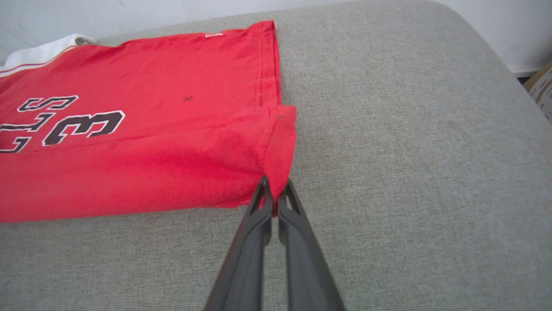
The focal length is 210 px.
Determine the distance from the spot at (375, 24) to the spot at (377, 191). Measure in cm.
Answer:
About 23.5 cm.
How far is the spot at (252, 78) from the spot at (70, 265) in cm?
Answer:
About 22.4 cm.
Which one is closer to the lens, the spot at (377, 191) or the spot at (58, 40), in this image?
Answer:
The spot at (377, 191).
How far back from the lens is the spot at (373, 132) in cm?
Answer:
About 19.2 cm.
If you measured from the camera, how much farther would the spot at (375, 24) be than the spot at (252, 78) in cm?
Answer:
About 5.9 cm.
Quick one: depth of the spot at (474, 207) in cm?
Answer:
About 16.2 cm.
